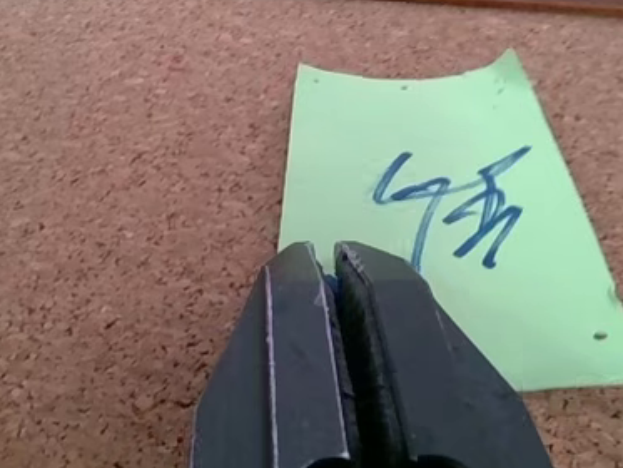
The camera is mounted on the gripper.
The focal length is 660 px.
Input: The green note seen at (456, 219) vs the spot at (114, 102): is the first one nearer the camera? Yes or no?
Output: yes
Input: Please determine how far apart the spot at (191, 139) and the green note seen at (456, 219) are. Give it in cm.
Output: Close to 5.9 centimetres.
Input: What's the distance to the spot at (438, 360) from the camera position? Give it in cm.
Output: It's 7.0 centimetres away.
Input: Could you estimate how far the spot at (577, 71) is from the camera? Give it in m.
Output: The camera is 0.155 metres from the spot at (577, 71).
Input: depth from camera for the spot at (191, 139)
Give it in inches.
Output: It's 5.6 inches away.
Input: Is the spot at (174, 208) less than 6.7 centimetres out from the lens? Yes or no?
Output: no
